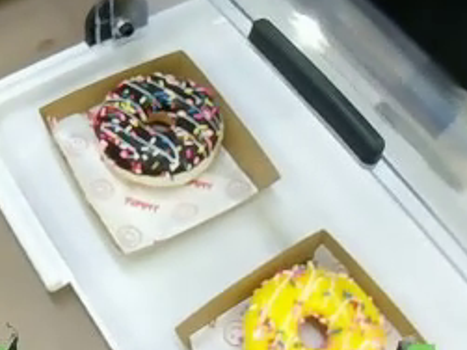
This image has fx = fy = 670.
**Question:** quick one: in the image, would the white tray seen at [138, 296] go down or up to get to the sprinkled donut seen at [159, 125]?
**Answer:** up

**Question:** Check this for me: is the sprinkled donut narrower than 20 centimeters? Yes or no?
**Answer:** yes

